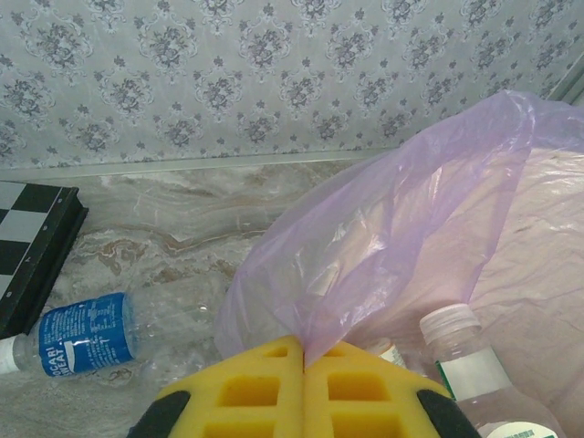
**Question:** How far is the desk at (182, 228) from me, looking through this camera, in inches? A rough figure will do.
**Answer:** 18 in.

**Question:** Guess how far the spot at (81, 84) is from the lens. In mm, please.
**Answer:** 432 mm.

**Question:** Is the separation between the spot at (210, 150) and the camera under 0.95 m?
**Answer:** Yep.

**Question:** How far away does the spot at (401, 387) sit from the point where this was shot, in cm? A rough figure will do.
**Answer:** 6 cm.

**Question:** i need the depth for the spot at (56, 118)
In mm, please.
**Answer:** 458 mm.

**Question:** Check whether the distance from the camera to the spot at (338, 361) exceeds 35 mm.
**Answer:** Yep.

